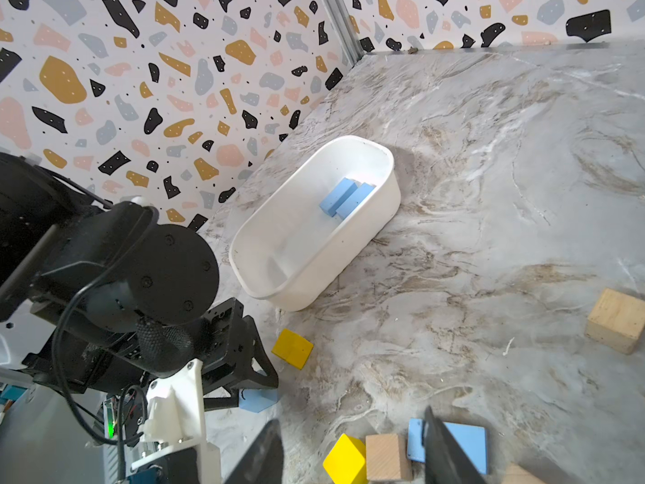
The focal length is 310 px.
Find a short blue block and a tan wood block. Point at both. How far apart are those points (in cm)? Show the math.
Short blue block: at (471, 436), depth ≈ 23.5 cm
Tan wood block: at (619, 315), depth ≈ 21.9 cm
Offset across the image ≈ 13.5 cm
Depth offset = 23.5 − 21.9 = 1.6 cm
Distance = √(offset across the image² + depth offset²) = √(13.5² + 1.6²) = 13.6 cm
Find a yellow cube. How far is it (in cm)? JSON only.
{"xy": [344, 464], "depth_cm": 25.0}
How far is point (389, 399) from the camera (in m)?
0.292
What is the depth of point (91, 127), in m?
0.574
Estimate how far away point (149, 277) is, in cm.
17.0
